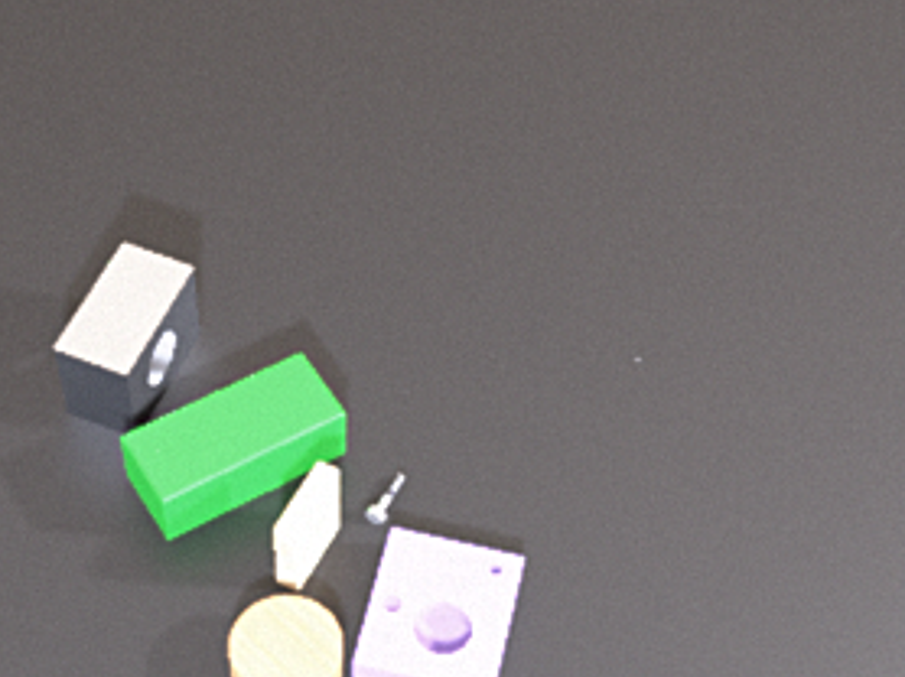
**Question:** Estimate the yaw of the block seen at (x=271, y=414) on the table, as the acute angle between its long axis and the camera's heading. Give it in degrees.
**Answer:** 52

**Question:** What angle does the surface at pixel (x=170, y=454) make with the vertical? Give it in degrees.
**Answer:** 90

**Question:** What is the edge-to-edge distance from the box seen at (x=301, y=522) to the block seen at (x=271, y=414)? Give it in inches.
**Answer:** 1

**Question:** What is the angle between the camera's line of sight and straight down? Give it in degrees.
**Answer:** 37

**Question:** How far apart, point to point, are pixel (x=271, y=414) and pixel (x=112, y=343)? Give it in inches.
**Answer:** 3

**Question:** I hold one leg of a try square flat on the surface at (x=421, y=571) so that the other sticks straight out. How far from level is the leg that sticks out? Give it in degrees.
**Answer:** 90

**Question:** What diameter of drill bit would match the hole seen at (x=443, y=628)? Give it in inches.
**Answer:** 1

